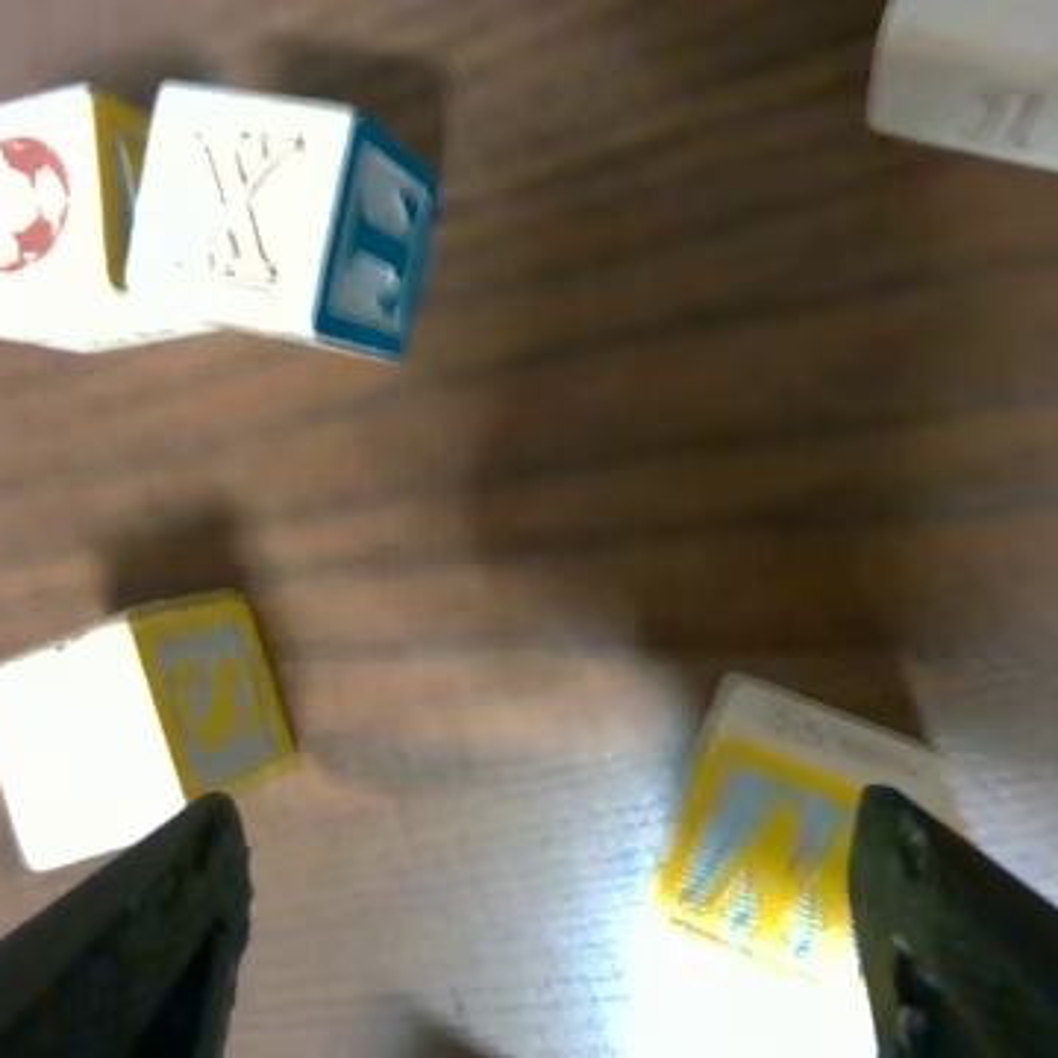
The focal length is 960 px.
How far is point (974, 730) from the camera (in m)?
0.13
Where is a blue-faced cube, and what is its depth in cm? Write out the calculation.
Position in the image: (289, 201)
Edge pixels: (142, 188), (431, 245)
Size in pixels = sqrt((431 - 142)^2 + (245 - 188)^2) = 295 px
True size ≈ 4.1 cm
Depth = focal length * true size / size in pixels = 960 * 4.1 / 295 = 13.3 cm
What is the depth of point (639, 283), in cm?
14.1
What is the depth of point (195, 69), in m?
0.16
